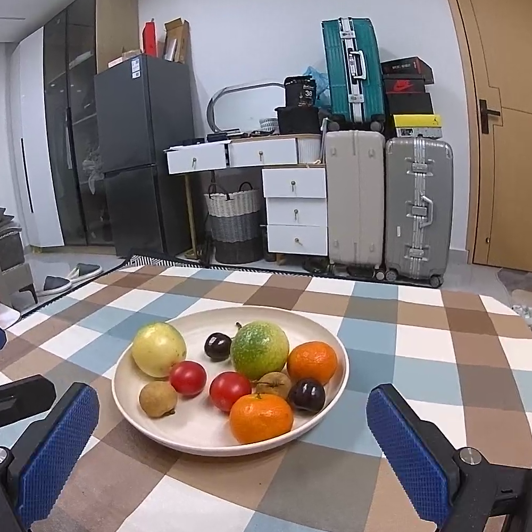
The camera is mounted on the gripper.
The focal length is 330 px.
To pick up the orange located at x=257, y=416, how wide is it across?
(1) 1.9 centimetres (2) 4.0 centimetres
(2)
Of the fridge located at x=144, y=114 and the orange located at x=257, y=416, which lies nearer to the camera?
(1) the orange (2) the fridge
(1)
